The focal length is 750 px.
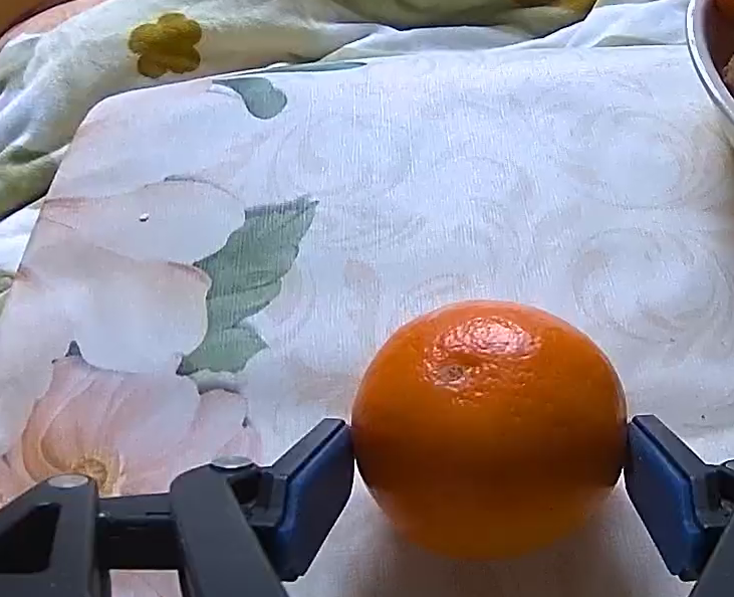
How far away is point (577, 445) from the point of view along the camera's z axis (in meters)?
0.128

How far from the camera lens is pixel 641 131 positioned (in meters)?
0.240

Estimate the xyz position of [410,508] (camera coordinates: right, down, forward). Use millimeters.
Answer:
(7, 39, 136)

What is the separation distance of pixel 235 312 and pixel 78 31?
0.513 metres

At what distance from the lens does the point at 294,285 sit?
219 mm

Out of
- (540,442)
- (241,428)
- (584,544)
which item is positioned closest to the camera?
(540,442)

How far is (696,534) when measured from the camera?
91mm

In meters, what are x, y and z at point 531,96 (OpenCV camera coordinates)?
(0.058, -0.073, 0.259)

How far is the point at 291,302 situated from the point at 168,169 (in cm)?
8.2

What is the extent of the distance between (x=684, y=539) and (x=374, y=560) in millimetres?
88

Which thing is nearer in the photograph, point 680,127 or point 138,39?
point 680,127

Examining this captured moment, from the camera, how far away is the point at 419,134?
25.4cm

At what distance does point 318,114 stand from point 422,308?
98 millimetres

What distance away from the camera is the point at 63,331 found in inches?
8.66

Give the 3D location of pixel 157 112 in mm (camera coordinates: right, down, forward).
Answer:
(-85, -72, 284)

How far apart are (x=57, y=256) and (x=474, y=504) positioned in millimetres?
173

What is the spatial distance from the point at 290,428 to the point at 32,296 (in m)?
0.104

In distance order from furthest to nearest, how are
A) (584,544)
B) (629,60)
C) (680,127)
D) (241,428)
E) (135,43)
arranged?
(135,43), (629,60), (680,127), (241,428), (584,544)

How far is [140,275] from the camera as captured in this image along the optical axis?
9.06 inches

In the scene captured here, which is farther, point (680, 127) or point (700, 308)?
point (680, 127)

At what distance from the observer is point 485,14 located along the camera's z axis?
0.615 meters

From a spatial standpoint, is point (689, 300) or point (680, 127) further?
point (680, 127)

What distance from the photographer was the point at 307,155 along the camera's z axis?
25.4 centimetres
